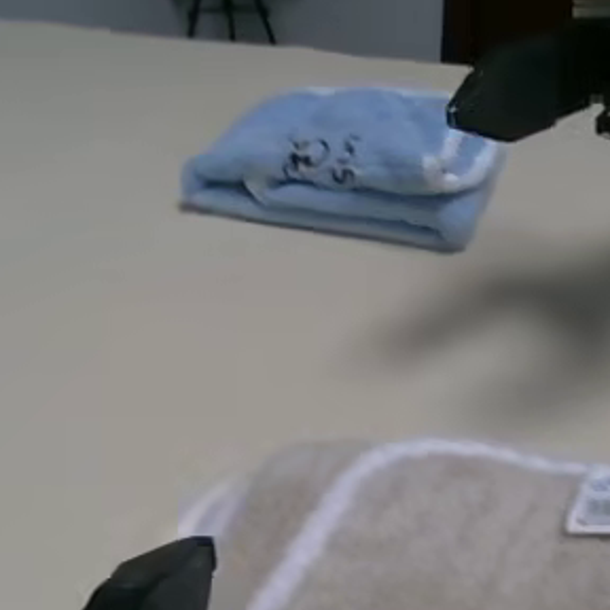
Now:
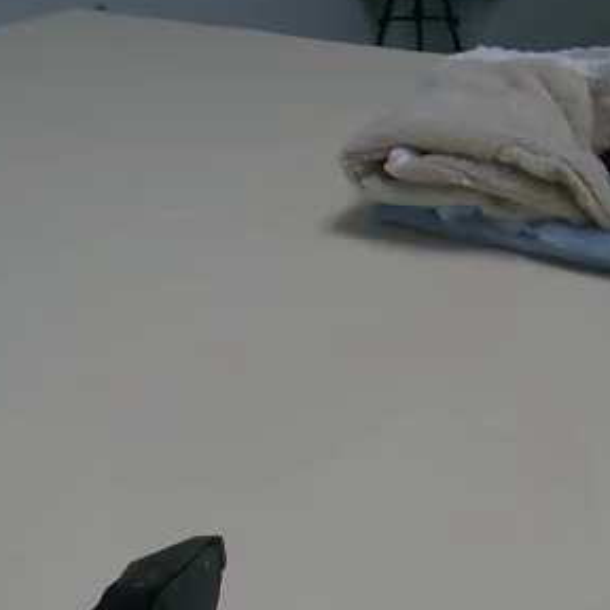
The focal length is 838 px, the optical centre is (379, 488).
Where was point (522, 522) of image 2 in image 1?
[430, 520]
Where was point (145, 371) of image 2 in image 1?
out of view
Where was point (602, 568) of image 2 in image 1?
[520, 561]
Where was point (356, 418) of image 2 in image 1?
[237, 425]
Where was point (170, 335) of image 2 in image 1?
[11, 349]
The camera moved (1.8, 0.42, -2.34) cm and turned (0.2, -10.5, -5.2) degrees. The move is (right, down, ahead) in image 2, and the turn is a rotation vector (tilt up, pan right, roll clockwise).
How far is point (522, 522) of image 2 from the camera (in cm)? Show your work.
Match in image 1: (430, 520)
Lens distortion: small
With the camera's turn undone = (430, 520) rotated by (-0.2, 10.5, 5.2) degrees = (584, 536)
Shift in x = 584 − 522 = 62 px
Pixels from centre = 584 − 379 = 205 px
Depth = (focal length × move right − pixels from centre × move ahead) / shift = (838 × 1.8 − 205 × (-2.34)) / 62 = (1508.4 − (-479.7)) / 62 = 1988.1 / 62 = 32.1 cm
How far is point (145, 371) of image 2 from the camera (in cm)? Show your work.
Match in image 1: out of view, so can't triangulate
Depth ≈ 42.2 cm
